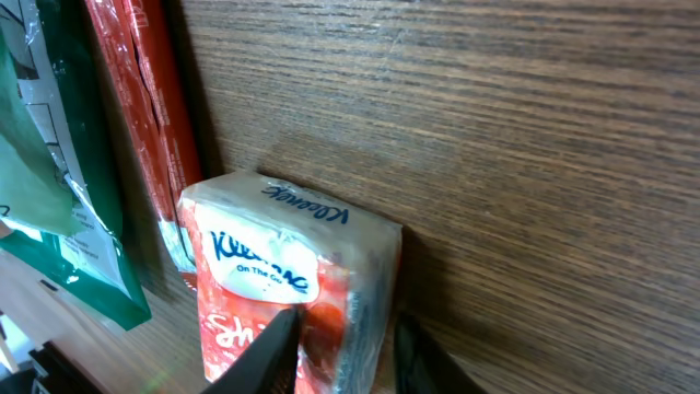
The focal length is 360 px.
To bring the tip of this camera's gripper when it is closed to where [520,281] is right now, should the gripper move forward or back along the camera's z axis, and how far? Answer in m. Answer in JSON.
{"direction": "back", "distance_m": 0.018}

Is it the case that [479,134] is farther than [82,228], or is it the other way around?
[82,228]

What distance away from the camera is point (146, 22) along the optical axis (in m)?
0.098

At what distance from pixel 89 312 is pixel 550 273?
12.43 inches

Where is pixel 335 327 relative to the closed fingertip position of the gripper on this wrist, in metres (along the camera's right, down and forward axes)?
(-0.002, -0.005, -0.013)

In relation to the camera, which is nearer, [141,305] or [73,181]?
[73,181]

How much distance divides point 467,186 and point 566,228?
0.065 feet

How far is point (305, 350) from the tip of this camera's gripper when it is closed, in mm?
12

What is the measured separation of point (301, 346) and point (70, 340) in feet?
1.197

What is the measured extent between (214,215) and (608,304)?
8.8 centimetres

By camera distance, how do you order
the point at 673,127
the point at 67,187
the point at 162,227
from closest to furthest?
the point at 673,127 → the point at 162,227 → the point at 67,187

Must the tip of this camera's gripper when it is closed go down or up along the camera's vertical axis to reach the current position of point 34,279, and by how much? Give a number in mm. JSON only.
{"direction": "down", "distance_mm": 42}

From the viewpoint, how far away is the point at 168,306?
0.181 m

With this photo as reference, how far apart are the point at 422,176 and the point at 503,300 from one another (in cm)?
3.4

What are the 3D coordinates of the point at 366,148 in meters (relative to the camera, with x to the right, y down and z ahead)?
(0.005, -0.011, 0.085)

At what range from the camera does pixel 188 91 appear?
0.112m

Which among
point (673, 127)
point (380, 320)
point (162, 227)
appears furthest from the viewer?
point (162, 227)

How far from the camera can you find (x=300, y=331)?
8.8 centimetres

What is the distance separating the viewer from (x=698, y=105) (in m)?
0.052

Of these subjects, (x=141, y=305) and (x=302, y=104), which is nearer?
(x=302, y=104)

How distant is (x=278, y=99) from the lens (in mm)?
94

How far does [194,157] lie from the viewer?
0.371 feet

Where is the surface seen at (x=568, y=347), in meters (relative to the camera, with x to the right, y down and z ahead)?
(0.048, 0.033, 0.076)

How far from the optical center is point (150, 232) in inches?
6.39

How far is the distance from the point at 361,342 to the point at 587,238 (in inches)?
2.09

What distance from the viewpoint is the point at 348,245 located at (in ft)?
0.256

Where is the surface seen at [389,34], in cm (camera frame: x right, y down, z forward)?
(0.9, -3.3, 7.2)
